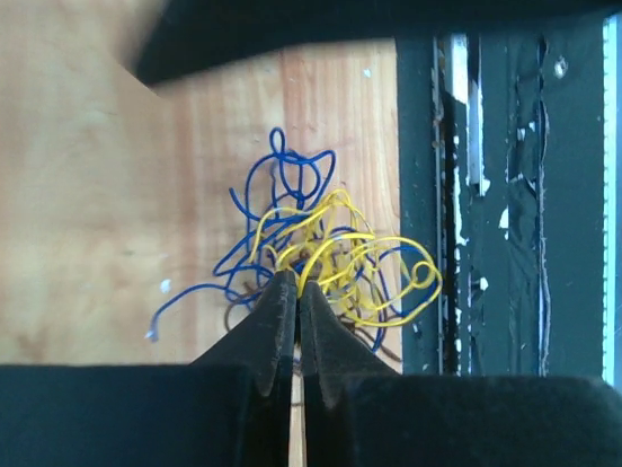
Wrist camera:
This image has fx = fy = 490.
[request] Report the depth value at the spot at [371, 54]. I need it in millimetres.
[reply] Approx. 282 millimetres.
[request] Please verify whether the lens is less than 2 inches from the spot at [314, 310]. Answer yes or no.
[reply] No.
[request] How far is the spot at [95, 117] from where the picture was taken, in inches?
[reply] Approx. 9.4 inches.
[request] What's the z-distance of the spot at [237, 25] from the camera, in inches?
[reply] Approx. 2.8 inches.
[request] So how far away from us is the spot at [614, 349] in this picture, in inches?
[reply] Approx. 13.8 inches.
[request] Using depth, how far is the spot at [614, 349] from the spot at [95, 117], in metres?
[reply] Approx. 0.371 metres.
